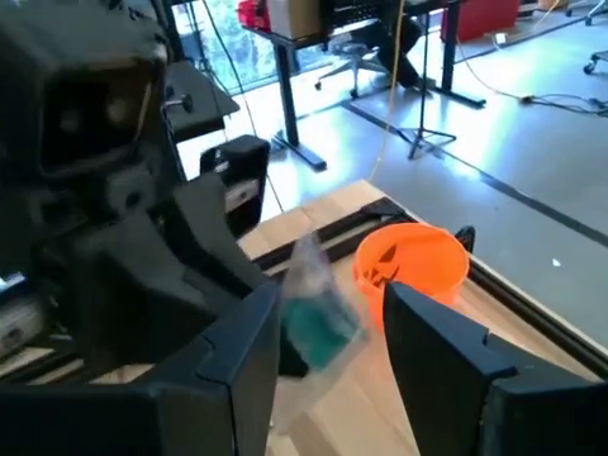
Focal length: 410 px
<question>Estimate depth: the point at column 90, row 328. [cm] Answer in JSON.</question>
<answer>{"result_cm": 13.1}</answer>
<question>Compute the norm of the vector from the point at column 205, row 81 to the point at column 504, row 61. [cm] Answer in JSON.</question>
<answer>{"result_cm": 349.8}</answer>
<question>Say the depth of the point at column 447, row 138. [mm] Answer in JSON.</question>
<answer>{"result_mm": 2754}</answer>
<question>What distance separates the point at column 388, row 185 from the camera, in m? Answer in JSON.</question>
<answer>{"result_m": 2.417}</answer>
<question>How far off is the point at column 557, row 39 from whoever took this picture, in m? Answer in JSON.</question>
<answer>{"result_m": 3.930}</answer>
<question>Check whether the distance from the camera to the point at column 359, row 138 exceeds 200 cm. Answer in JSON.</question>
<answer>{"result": true}</answer>
